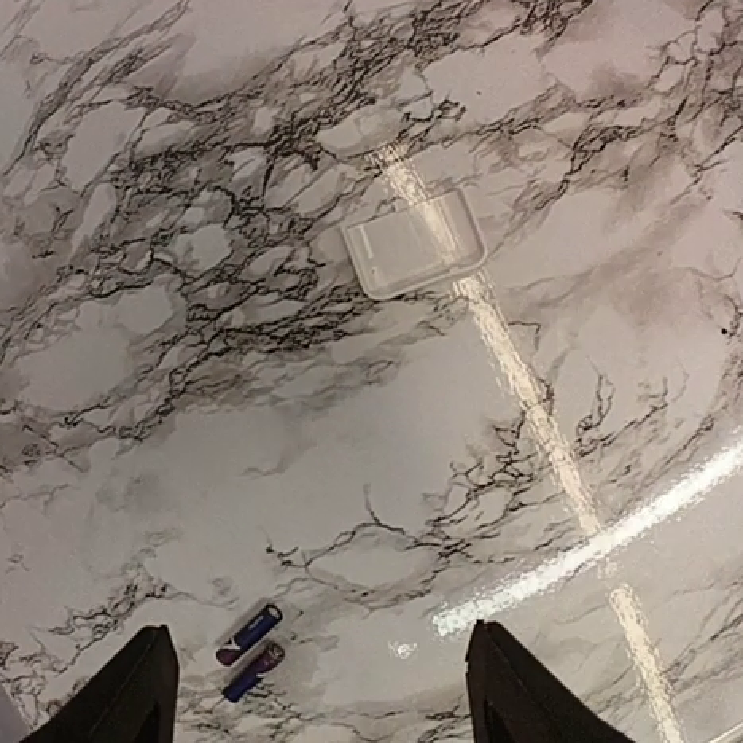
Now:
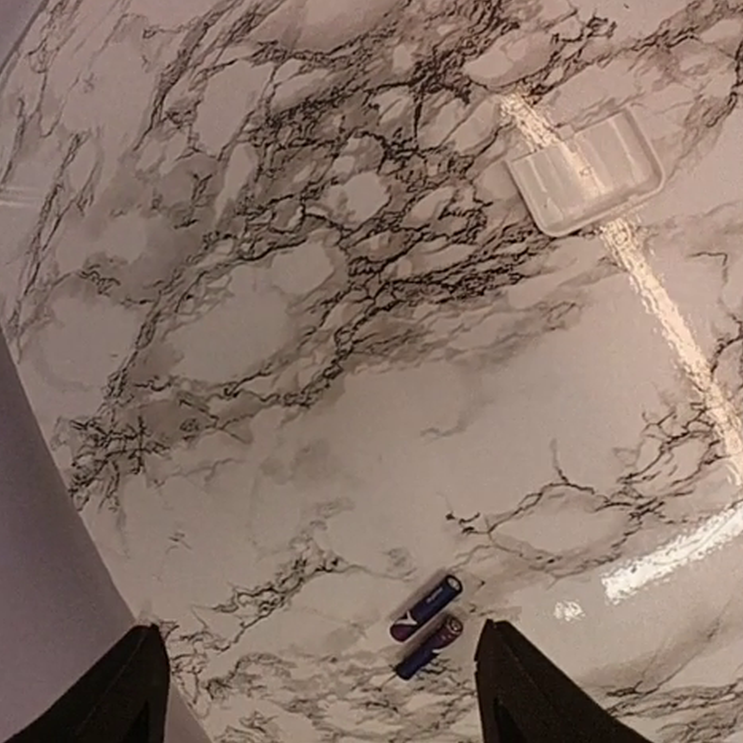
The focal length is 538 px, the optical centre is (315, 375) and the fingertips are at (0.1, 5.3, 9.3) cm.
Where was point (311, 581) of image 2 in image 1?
[141, 606]
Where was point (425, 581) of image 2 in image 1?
[247, 609]
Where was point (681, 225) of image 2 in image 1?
[499, 296]
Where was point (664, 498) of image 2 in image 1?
[471, 540]
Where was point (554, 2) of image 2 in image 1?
[412, 82]
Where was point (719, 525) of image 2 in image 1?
[525, 566]
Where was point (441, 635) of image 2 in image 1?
[264, 660]
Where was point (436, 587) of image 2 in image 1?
[258, 615]
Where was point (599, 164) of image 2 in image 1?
[426, 237]
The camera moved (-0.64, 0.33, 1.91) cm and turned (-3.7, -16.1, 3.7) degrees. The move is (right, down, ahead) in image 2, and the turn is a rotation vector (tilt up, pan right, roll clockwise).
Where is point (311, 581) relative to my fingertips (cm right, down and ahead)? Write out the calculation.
In image 1: (141, 606)
Lens distortion: too large to triangulate
Estimated depth: about 26.5 cm
Right of the camera: about -0.2 cm
Down from the camera: about 10.7 cm
From the fingertips = (right, down, depth) - fingertips = (-0.2, 10.7, 26.5) - (0.1, 5.3, 9.3) = (-0.3, 5.4, 17.2) cm
Between the fingers? no
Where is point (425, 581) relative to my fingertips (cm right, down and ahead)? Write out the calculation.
In image 1: (247, 609)
Lens distortion: too large to triangulate
Estimated depth: about 23.4 cm
Right of the camera: about 5.1 cm
Down from the camera: about 9.6 cm
From the fingertips = (right, down, depth) - fingertips = (5.1, 9.6, 23.4) - (0.1, 5.3, 9.3) = (5.0, 4.3, 14.1) cm
Between the fingers? no
